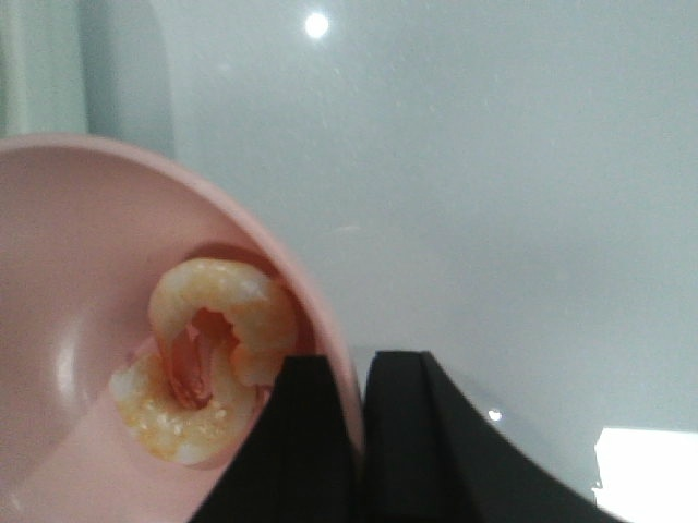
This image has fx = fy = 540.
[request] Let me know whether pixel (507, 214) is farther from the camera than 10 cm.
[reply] yes
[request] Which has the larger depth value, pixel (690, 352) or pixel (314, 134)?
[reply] pixel (314, 134)
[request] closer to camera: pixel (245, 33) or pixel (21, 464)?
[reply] pixel (21, 464)
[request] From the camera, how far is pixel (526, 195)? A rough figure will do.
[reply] approximately 20 cm
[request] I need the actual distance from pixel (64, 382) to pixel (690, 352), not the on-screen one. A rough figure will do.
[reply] approximately 20 cm
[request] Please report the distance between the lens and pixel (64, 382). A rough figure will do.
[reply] approximately 16 cm
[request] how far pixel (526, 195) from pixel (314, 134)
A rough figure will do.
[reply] approximately 9 cm
